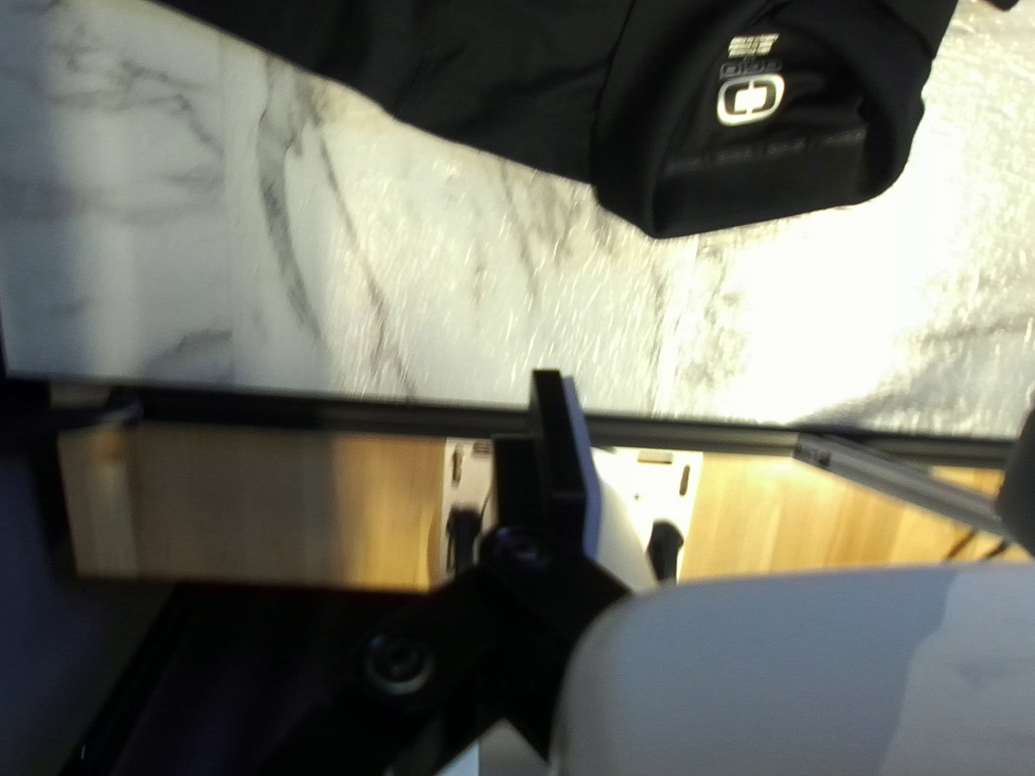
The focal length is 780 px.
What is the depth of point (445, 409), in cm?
54.9
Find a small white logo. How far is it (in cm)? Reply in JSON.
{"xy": [751, 95], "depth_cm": 46.8}
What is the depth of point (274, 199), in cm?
49.9
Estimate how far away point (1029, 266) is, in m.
0.506
